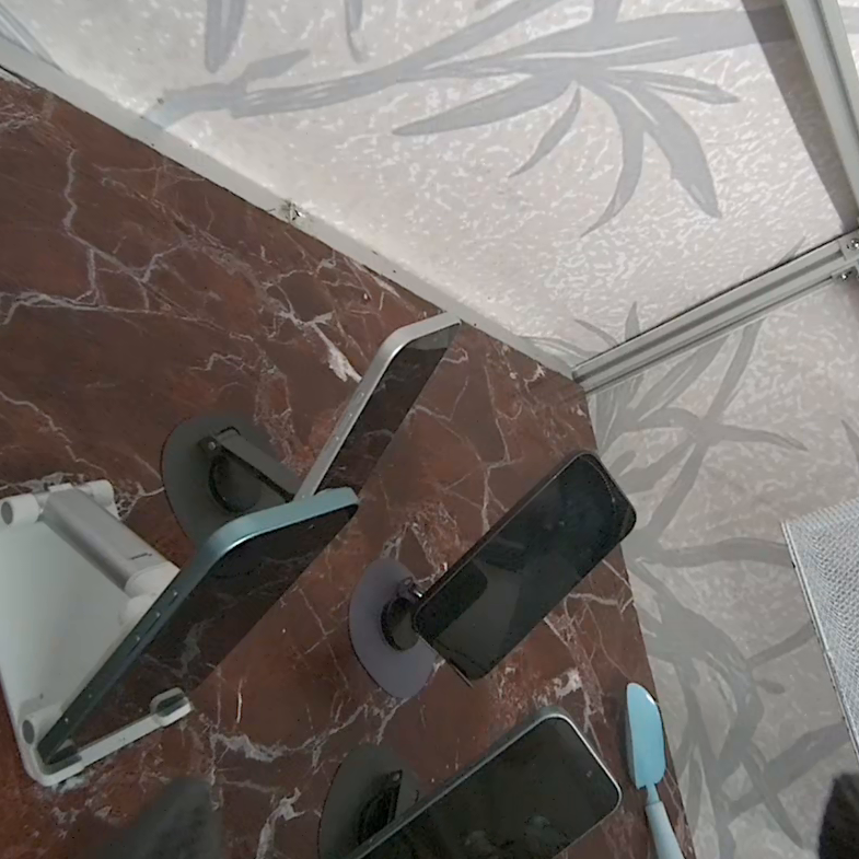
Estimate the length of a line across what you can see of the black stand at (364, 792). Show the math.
Actual size ≈ 6.4 cm
Edges: (319, 835), (400, 760)
Size in pixels = √((400 − 319)² + (835 − 760)²) = 110 px
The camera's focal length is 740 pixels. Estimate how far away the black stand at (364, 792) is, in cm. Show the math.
Depth = focal length × actual size / size in pixels = 740 × 6.4 / 110 = 43.1 cm
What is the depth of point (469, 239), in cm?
69.9
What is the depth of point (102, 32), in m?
0.443
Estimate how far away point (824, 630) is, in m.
0.684
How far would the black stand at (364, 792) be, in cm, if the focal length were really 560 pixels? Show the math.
Depth = focal length × actual size / size in pixels = 560 × 6.4 / 110 = 32.6 cm
